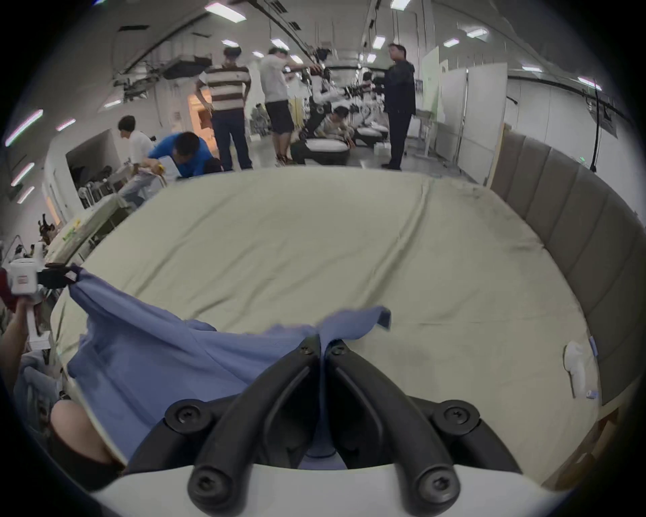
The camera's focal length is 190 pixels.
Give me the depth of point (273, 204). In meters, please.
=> About 0.565 m.
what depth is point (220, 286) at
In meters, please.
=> About 0.332 m.
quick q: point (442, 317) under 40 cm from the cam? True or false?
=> True.
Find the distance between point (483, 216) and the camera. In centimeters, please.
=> About 50.3 cm.
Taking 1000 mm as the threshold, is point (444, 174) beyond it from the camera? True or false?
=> True.
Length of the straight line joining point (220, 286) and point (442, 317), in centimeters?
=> About 40.2 cm.
